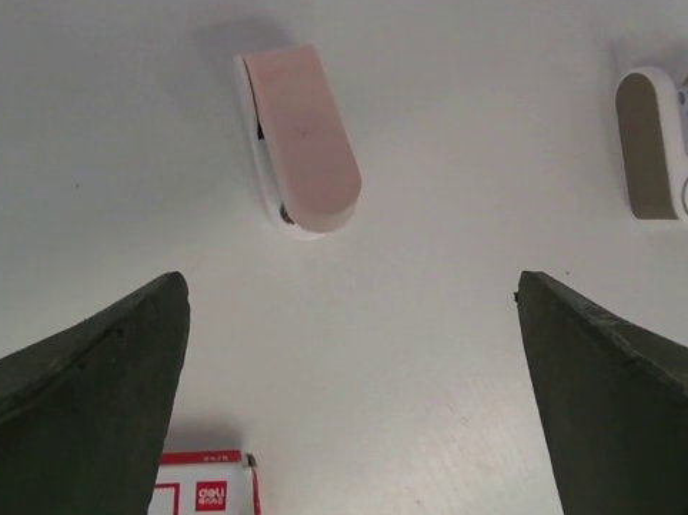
The side of the gripper that the white stapler at 678,146 is on is the right.
To reach the small pink-and-white stapler at 300,139, the hand has to go left.
Only counting the approach direction, the white stapler at 678,146 is forward of the fingertip plane by 8.4 cm.
